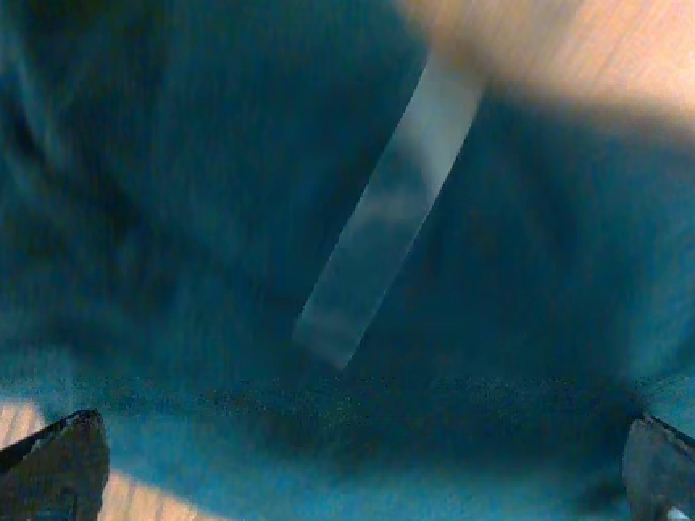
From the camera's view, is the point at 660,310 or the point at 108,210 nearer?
the point at 660,310

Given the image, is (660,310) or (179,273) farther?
(179,273)

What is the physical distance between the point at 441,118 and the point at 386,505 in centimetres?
10.1

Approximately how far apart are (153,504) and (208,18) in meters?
0.141

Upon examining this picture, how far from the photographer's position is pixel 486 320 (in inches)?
5.00

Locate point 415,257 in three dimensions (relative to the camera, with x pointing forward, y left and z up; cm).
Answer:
(12.7, -1.7, 0.1)

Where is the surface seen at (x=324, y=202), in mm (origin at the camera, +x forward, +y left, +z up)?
(129, 5, 14)

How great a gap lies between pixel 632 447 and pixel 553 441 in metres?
0.037

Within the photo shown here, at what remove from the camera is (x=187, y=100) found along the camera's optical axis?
130 millimetres

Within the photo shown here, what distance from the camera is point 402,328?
5.15 inches

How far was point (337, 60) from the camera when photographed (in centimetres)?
12.3

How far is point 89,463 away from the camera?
9.0 cm

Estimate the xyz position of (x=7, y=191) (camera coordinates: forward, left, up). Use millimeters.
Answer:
(145, 93, 19)

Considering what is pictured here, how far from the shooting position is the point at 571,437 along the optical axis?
0.127m

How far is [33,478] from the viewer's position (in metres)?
0.075

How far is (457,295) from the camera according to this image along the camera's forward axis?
127 mm

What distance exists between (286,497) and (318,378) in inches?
1.45

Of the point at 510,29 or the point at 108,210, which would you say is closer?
the point at 510,29

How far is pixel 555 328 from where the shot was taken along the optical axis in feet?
0.407

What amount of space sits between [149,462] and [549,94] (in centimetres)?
14.5

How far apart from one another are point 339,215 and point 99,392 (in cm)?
8.5
